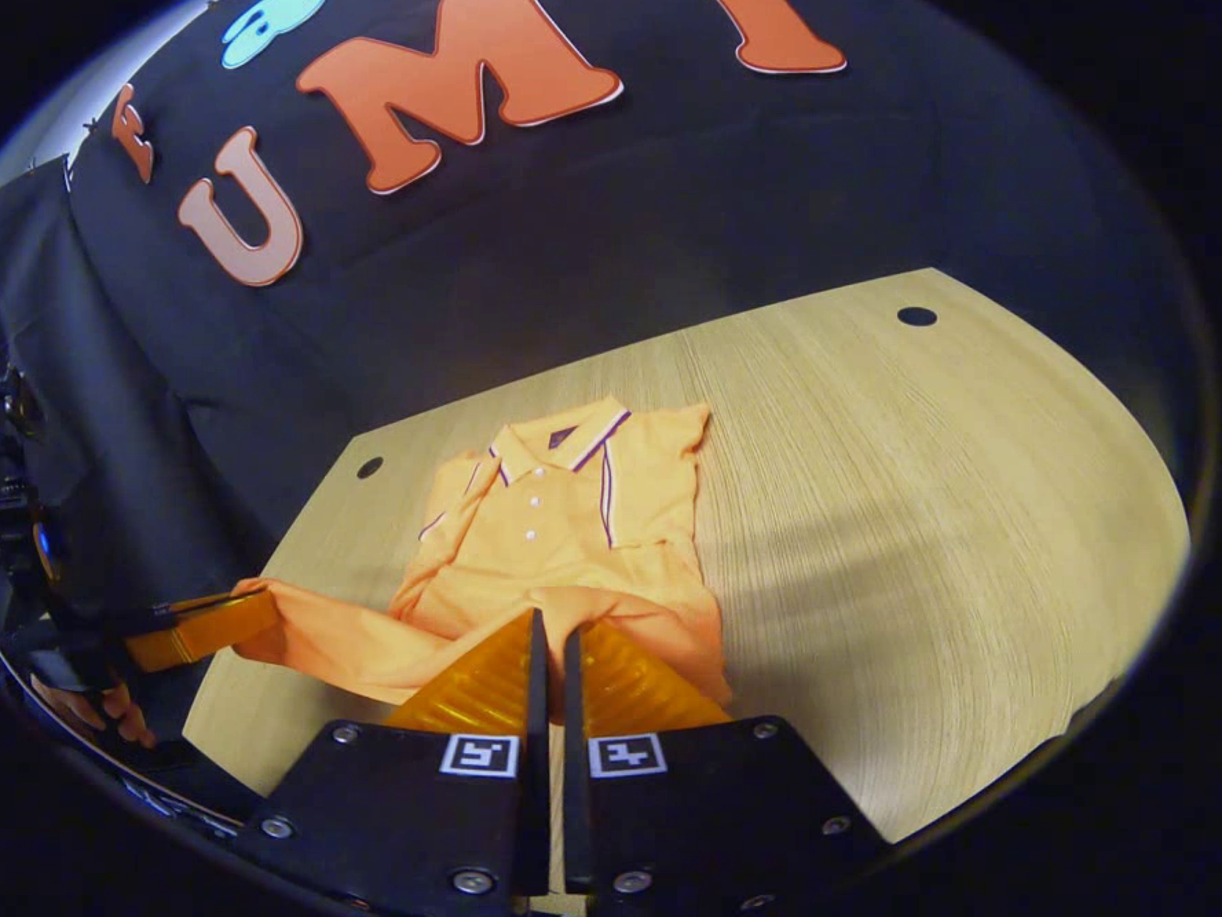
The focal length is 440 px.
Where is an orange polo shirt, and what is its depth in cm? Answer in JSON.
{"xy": [553, 533], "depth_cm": 37.5}
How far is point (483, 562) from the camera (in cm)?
38.1
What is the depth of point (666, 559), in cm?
30.4
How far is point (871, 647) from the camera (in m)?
0.177
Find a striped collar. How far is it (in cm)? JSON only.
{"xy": [523, 450], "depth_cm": 49.5}
